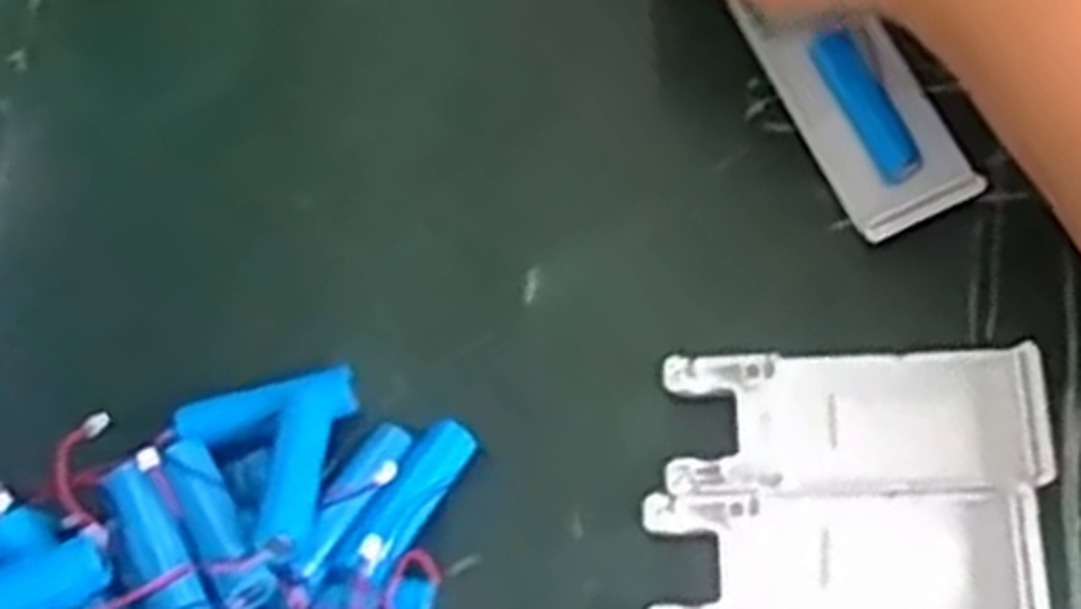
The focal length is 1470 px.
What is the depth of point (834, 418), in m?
0.402
